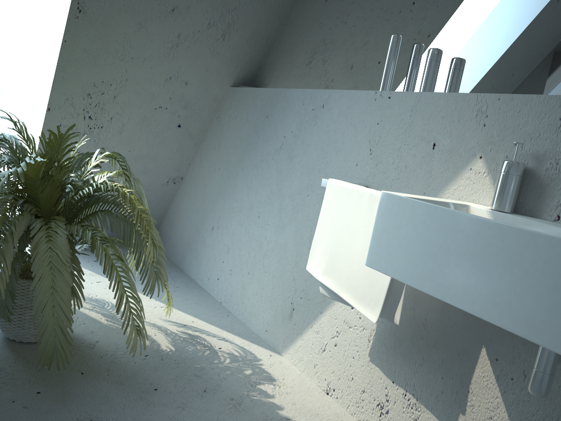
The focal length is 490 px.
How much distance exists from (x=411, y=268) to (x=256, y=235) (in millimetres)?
1430

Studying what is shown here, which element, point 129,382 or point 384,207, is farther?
point 129,382

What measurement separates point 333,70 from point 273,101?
0.37m

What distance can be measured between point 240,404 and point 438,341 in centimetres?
75

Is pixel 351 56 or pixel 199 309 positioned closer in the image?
pixel 351 56

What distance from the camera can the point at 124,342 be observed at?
2.10m

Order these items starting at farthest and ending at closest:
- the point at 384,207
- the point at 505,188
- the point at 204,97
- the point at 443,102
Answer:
the point at 204,97
the point at 443,102
the point at 505,188
the point at 384,207

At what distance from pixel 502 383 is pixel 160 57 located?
220 centimetres

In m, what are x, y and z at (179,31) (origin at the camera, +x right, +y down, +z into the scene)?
(-0.52, -0.93, 2.52)

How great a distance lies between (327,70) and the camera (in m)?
2.32

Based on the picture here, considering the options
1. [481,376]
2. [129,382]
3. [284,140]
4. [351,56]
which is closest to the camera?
[481,376]

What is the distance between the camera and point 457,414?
58.2 inches

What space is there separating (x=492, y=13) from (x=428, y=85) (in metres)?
0.30

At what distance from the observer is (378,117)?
6.07 feet

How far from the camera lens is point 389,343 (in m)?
1.72

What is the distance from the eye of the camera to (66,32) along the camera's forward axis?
7.65ft

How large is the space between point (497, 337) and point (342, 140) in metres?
0.98

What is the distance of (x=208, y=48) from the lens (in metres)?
2.65

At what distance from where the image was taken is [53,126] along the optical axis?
2714 mm

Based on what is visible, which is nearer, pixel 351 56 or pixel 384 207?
pixel 384 207

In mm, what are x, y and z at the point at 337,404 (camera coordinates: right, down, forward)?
(226, 764, 1917)

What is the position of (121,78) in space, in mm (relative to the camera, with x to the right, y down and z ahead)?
(-858, -710, 2619)

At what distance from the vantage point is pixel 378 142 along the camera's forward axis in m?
1.84
